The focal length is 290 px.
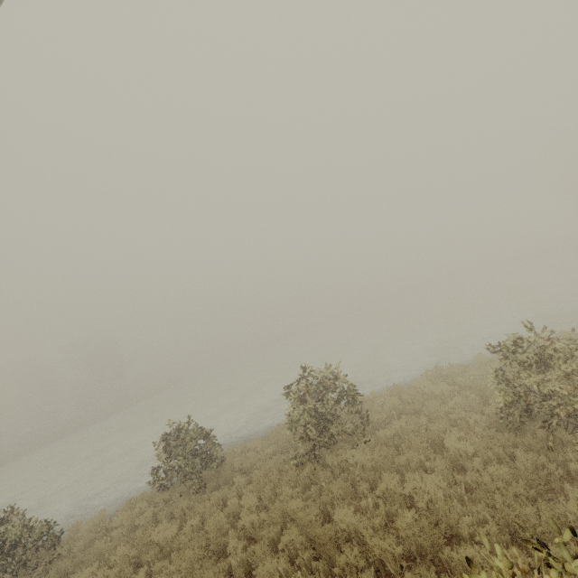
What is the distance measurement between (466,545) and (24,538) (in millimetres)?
11449

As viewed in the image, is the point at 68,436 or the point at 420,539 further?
the point at 68,436

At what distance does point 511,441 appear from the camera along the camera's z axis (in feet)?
22.6

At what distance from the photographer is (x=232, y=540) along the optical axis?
6832 mm

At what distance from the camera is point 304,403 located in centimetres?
948

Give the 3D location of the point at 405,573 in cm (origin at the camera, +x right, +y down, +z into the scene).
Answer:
(192, 469, 477)

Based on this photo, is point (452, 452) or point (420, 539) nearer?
point (420, 539)

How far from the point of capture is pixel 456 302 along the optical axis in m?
34.5

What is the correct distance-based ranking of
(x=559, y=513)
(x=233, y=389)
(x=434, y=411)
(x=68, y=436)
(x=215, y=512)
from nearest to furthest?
(x=559, y=513)
(x=215, y=512)
(x=434, y=411)
(x=233, y=389)
(x=68, y=436)

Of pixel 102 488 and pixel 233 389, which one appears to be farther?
pixel 233 389

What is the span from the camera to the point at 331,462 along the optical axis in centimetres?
856

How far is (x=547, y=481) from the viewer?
19.1ft

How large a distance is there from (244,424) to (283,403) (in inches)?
107

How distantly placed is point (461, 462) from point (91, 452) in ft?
93.5

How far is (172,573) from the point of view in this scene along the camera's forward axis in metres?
6.70

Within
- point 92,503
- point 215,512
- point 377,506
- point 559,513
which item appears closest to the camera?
point 559,513

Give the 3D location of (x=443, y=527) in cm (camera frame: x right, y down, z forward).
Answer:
(278, 428, 518)

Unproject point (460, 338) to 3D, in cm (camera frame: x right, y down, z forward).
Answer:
(1086, 312, 1834)
